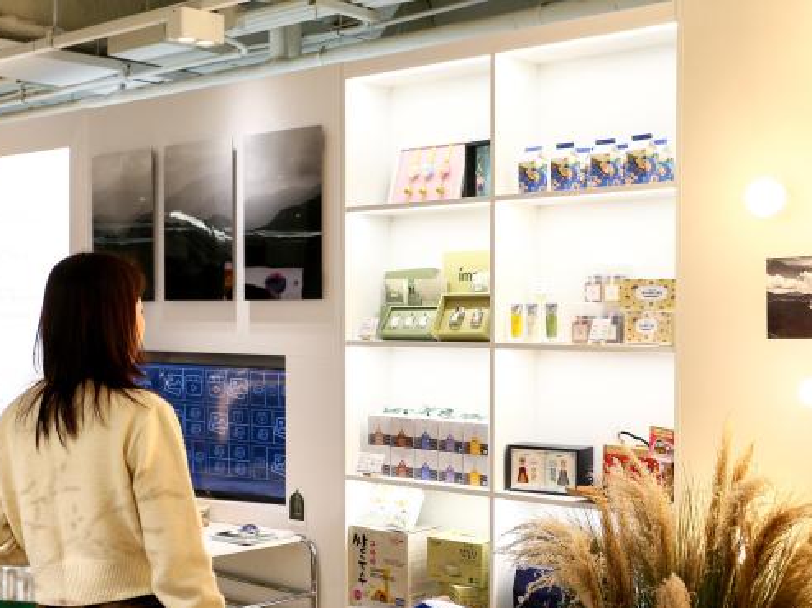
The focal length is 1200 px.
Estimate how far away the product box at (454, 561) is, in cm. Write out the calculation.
Edges: (426, 561), (489, 561)
Real size: about 21.2 cm
Size in the image = 489 - 426 = 63 px
Distance from the camera = focal length * real size / size in the image = 1200 * 21.2 / 63 = 403.8 cm
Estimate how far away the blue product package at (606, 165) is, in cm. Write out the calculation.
Edges: (604, 138), (604, 187)
Real size: about 14.7 cm
Size in the image = 187 - 138 = 49 px
Distance from the camera = focal length * real size / size in the image = 1200 * 14.7 / 49 = 360.0 cm
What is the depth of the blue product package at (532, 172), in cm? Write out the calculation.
Edges: (532, 146), (533, 193)
Real size: about 14.7 cm
Size in the image = sqrt((533 - 532)^2 + (193 - 146)^2) = 47 px
Distance from the camera = focal length * real size / size in the image = 1200 * 14.7 / 47 = 375.3 cm
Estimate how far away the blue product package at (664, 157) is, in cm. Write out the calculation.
Edges: (664, 138), (665, 182)
Real size: about 13.1 cm
Size in the image = sqrt((665 - 664)^2 + (182 - 138)^2) = 44 px
Distance from the camera = focal length * real size / size in the image = 1200 * 13.1 / 44 = 357.3 cm
